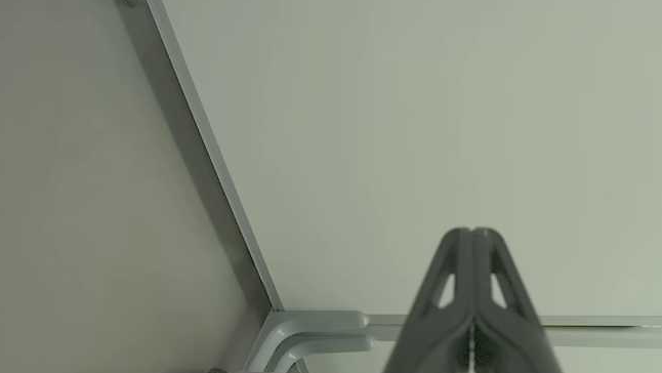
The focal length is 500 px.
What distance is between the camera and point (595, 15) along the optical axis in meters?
0.526

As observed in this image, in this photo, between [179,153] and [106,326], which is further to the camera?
[179,153]

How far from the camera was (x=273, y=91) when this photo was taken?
714mm

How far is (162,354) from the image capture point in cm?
77.7

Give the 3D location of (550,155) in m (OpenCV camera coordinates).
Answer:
(0.294, -0.045, 0.635)

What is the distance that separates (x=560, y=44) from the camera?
0.558m

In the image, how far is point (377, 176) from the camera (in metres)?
0.739

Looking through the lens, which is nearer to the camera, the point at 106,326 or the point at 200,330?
the point at 106,326

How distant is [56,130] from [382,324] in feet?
1.847

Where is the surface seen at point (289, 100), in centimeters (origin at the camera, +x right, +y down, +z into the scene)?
(-5.1, -11.4, 71.3)

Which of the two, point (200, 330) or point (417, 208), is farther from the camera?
point (200, 330)

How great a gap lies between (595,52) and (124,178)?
61.9cm

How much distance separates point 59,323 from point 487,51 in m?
0.582

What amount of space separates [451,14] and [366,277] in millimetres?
453

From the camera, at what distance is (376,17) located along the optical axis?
617 mm

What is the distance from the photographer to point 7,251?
0.583 metres

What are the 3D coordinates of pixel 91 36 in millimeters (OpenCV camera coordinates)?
(-282, -181, 697)

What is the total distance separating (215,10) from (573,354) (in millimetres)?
751

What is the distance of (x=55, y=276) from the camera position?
2.076 ft

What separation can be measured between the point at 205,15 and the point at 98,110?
0.175 m

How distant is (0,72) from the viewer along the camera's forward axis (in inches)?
23.13
